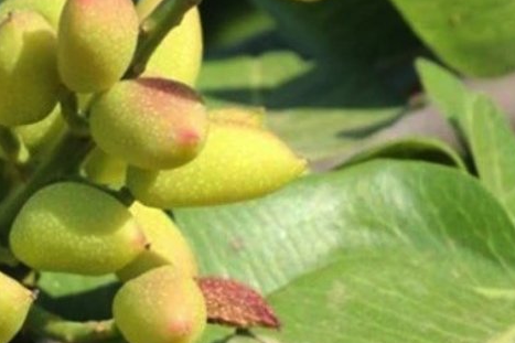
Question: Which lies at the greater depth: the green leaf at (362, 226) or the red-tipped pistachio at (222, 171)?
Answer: the green leaf

